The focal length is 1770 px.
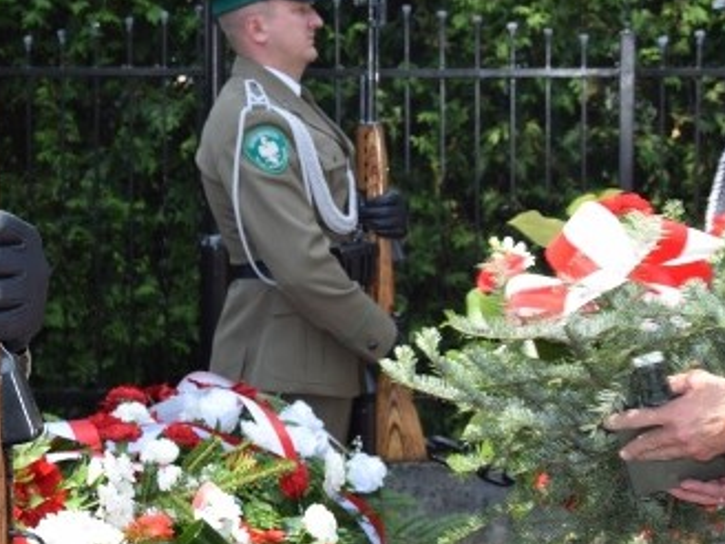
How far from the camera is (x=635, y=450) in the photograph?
2.86 metres

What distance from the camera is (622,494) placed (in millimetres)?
2984

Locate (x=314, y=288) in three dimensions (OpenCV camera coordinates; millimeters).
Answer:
(-148, 51, 5533)

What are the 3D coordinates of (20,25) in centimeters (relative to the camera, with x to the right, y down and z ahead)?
(-161, -116, 835)

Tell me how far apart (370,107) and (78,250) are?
2.31 metres

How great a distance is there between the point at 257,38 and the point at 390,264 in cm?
93

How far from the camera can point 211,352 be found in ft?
19.6

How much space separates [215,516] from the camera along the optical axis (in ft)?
11.8

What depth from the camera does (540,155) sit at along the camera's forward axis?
814 centimetres

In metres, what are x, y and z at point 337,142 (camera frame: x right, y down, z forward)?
(-0.09, -0.44, 5.98)

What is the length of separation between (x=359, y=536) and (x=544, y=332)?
1736mm

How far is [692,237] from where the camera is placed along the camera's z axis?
299 centimetres

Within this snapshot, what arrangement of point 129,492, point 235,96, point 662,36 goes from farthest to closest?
point 662,36 → point 235,96 → point 129,492

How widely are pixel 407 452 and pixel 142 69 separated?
2.32 metres

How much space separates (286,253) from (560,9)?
319cm

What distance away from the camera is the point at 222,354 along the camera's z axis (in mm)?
5902

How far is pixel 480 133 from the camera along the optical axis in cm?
791

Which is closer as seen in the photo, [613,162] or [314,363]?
[314,363]

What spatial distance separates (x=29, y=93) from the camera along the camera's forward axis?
790 cm

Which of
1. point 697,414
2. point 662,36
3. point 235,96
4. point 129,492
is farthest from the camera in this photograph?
point 662,36

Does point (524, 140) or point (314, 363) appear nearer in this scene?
point (314, 363)

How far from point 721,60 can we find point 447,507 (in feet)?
8.09

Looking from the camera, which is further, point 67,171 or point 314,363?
point 67,171
